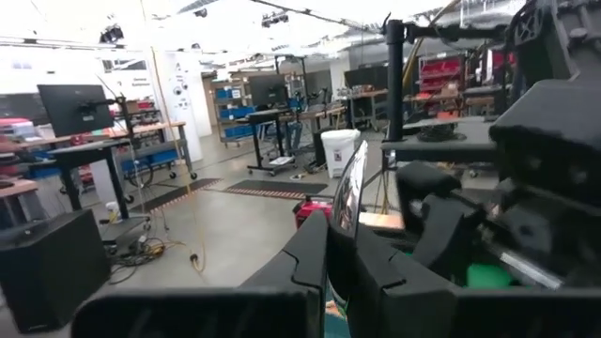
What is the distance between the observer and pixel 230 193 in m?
3.938

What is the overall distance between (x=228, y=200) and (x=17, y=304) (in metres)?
2.130

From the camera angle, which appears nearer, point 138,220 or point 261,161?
point 138,220

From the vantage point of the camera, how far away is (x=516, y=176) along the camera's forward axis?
16.2 cm

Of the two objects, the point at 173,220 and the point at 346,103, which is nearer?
the point at 173,220

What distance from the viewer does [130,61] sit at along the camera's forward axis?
5037mm

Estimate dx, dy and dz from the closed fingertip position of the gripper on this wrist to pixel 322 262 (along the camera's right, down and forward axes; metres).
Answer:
(-0.006, 0.001, -0.041)

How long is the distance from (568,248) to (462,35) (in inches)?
39.82

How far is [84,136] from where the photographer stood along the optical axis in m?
2.959

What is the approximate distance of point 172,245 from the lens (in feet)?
9.047

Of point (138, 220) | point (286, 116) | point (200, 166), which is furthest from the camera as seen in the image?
point (200, 166)

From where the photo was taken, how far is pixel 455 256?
168 mm

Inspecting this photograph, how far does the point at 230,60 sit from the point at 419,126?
16.503ft

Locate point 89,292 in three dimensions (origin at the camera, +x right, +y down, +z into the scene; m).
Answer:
(-1.485, 0.840, 2.090)

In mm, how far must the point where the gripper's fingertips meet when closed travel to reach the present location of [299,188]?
3669

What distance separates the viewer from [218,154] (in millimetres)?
5761

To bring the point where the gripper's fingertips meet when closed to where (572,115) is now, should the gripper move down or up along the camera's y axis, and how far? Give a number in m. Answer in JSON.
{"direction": "up", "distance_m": 0.042}

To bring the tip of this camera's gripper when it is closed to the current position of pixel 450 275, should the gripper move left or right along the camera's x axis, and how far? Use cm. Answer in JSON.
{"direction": "right", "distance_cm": 7.2}

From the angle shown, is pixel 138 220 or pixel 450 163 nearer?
pixel 450 163

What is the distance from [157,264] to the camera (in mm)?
2454

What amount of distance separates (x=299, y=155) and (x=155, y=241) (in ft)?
8.581

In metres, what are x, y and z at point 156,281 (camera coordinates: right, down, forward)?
(-1.075, 0.802, 2.210)

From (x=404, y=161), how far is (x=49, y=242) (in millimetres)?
2080

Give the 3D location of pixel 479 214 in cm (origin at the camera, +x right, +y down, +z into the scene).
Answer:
(10.0, 2.4, 17.1)

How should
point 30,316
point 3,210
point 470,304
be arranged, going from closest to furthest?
point 470,304 → point 30,316 → point 3,210

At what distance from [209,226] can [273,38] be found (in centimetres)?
376.5

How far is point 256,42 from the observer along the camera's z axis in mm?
5382
